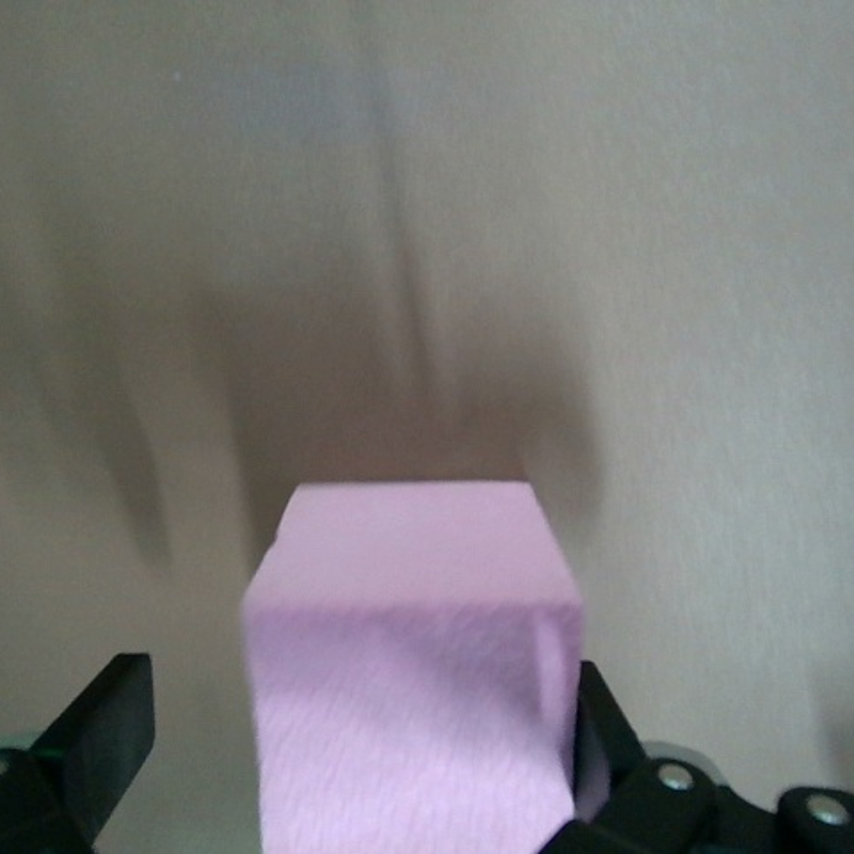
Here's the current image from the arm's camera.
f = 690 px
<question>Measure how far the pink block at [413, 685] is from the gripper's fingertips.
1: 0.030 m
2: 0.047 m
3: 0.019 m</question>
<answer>2</answer>
